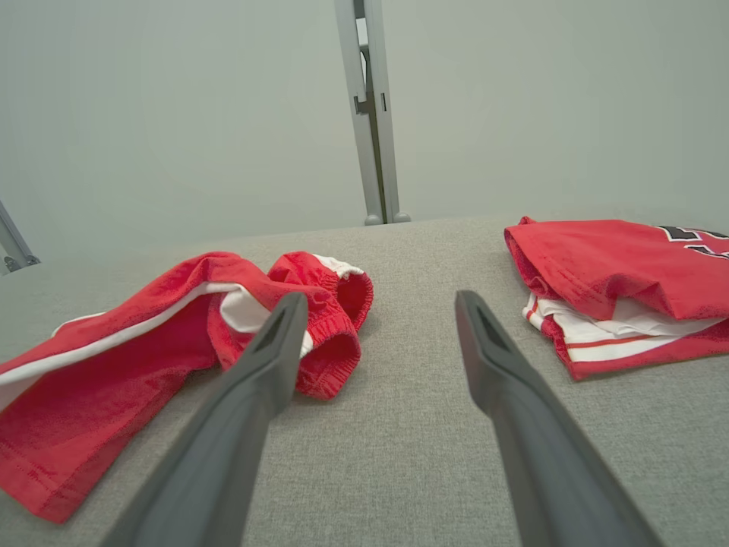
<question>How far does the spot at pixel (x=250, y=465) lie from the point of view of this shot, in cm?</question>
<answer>I'd estimate 7.1 cm.</answer>
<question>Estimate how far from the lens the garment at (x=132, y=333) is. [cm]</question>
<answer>Roughly 24.2 cm.</answer>
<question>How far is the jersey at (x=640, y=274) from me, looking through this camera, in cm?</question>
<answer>About 24.4 cm.</answer>
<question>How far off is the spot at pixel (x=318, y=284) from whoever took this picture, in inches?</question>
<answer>Close to 11.0 in.</answer>
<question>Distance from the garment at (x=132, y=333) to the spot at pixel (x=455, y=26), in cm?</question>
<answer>About 74.3 cm apart.</answer>
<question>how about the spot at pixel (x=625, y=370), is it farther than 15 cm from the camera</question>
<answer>yes</answer>
